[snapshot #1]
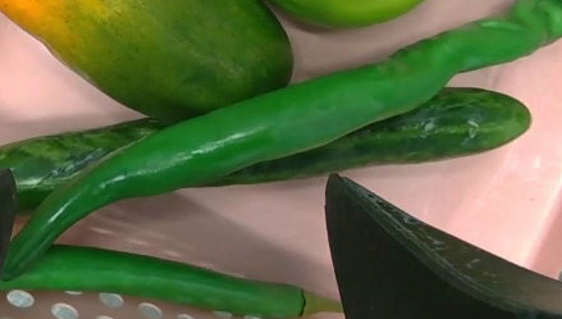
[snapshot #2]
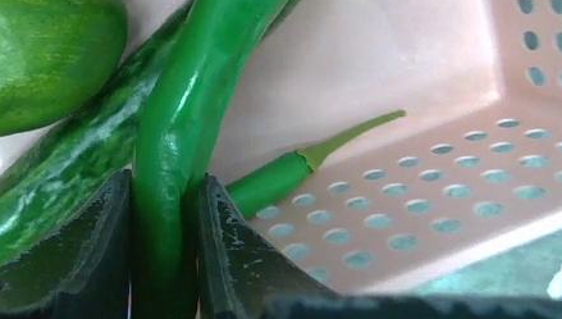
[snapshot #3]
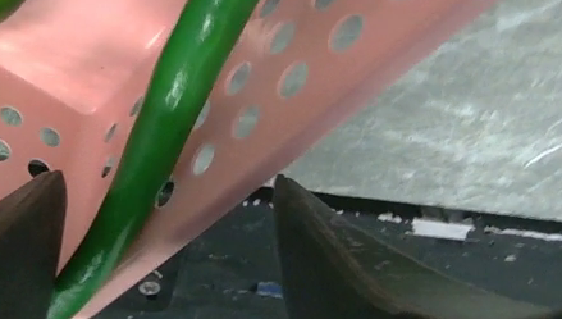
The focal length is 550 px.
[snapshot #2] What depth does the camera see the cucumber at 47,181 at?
About 16.9 cm
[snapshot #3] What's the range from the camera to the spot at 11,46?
About 17.5 cm
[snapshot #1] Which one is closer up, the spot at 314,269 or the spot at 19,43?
The spot at 19,43
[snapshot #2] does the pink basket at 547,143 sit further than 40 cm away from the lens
No
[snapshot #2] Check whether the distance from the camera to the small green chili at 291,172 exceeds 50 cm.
No
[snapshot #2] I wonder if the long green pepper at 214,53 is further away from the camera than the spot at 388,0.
No
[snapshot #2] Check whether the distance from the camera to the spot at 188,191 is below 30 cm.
Yes
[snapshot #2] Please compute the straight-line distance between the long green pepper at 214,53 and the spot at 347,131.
About 11.8 cm
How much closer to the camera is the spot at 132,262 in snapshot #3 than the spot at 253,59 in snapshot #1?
4.3 cm
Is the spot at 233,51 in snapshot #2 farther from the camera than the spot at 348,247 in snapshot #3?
Yes
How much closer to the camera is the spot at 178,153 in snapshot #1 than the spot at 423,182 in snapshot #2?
5.1 cm
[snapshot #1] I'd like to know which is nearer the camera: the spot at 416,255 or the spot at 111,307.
The spot at 416,255
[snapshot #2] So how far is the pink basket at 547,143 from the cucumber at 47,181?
About 17.6 cm
